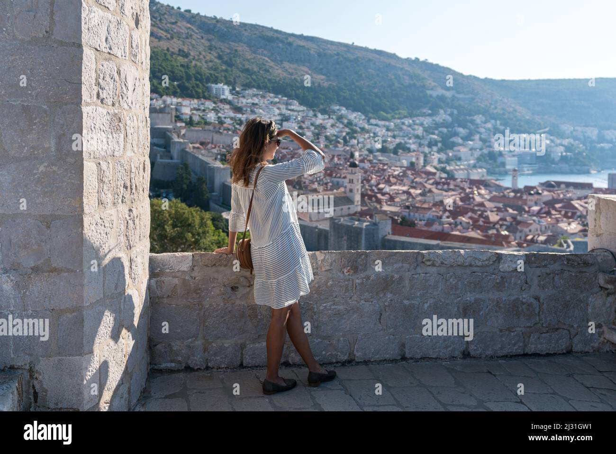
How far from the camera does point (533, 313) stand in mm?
3113

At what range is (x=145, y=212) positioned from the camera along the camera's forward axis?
8.04ft

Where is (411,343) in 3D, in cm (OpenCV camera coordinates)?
(56, 63, 299)

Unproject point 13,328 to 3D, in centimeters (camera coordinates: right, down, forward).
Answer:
(-99, 34, 185)

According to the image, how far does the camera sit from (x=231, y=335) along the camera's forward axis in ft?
9.26

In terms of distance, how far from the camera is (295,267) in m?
2.38

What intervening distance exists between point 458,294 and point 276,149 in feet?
4.45

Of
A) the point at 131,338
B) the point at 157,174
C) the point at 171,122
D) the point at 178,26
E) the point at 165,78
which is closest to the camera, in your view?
the point at 131,338

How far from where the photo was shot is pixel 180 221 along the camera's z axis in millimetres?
23719

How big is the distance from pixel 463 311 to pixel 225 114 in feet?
184

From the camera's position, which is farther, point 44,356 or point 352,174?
point 352,174

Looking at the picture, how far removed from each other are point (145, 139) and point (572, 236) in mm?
36498

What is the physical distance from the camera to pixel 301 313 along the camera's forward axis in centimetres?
286

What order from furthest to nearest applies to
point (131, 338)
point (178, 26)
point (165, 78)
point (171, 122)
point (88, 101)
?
point (178, 26)
point (171, 122)
point (165, 78)
point (131, 338)
point (88, 101)

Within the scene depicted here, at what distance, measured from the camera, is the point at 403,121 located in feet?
258

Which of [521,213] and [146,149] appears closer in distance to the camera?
[146,149]

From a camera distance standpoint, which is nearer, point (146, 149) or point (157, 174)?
point (146, 149)

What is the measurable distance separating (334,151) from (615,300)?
5525 cm

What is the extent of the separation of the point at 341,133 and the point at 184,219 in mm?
41643

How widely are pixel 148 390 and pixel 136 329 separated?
340 mm

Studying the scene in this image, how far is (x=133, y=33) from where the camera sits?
86.6 inches

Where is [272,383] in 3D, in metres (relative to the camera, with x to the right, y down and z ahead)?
(-0.16, 0.70, 2.51)
